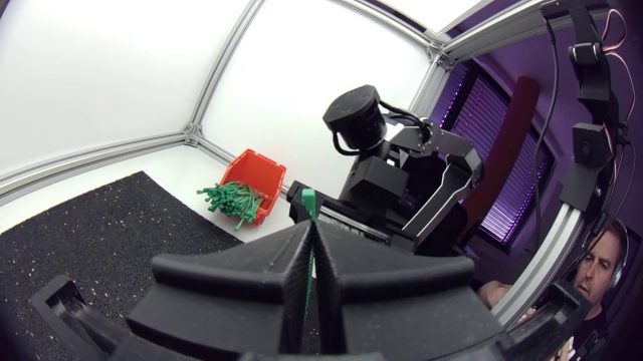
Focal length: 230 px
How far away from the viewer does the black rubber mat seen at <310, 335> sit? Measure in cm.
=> 31.5 cm
